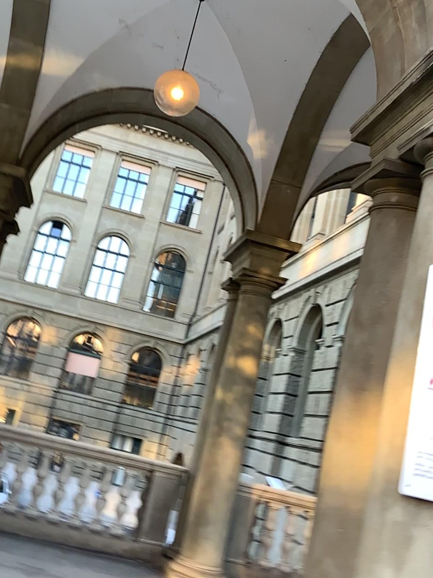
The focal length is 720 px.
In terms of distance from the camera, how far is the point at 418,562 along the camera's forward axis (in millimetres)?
3138

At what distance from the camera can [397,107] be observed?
4.04m

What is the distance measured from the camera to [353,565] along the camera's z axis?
3267 millimetres

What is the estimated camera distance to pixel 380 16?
443 cm

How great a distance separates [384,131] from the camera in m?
4.02

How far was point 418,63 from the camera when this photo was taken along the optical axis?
3776mm

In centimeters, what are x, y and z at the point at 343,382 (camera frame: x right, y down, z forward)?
(69, 51, 402)

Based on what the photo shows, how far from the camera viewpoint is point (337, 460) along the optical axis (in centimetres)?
394

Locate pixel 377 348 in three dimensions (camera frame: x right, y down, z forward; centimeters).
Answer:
(83, 30, 380)

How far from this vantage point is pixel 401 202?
3988 mm

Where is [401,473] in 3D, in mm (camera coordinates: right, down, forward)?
(785, 781, 3172)

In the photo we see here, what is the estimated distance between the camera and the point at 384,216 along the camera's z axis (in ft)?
13.1
